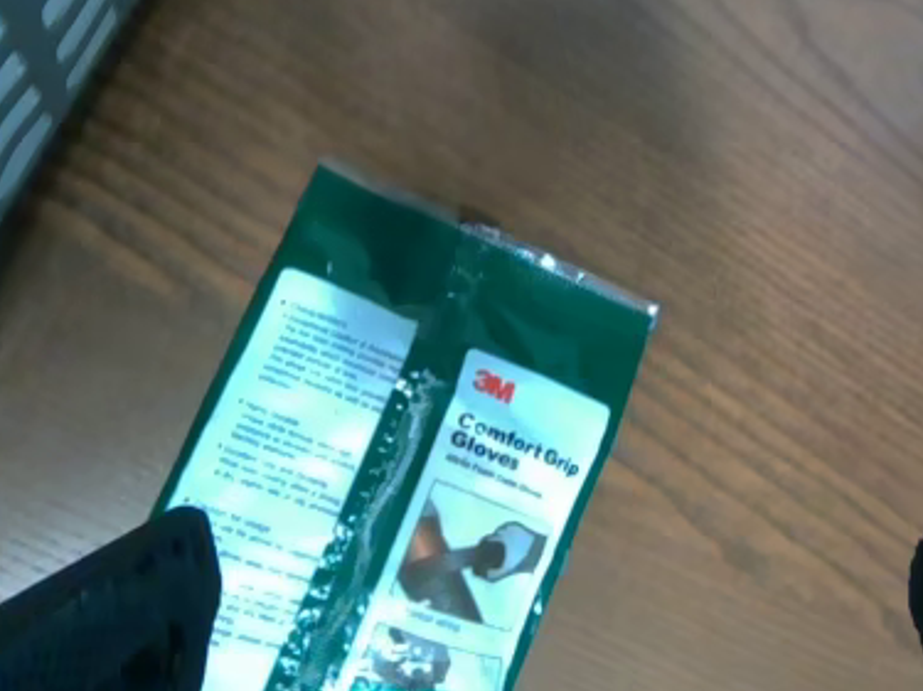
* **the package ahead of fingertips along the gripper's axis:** 14.9 cm
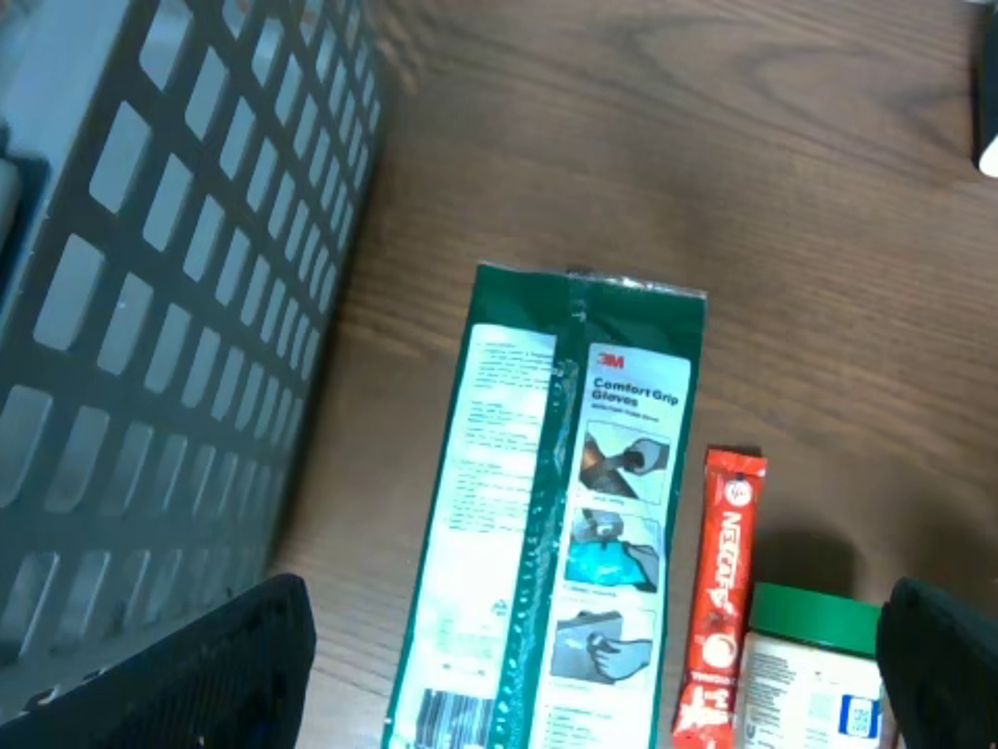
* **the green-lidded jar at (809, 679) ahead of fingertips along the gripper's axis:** 13.9 cm
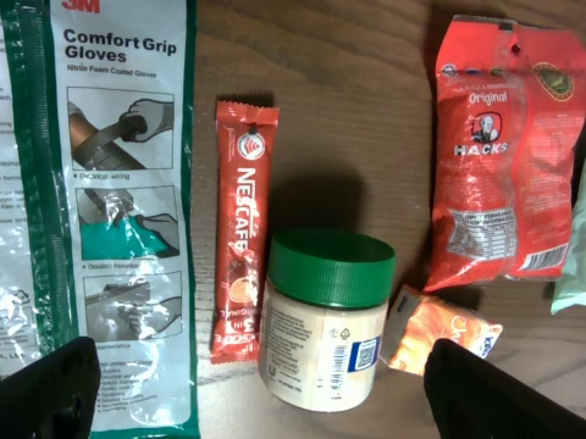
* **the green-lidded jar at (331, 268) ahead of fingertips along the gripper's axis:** 8.4 cm
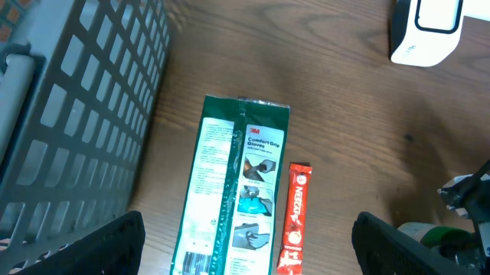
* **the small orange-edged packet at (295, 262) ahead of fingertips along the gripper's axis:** 16.3 cm
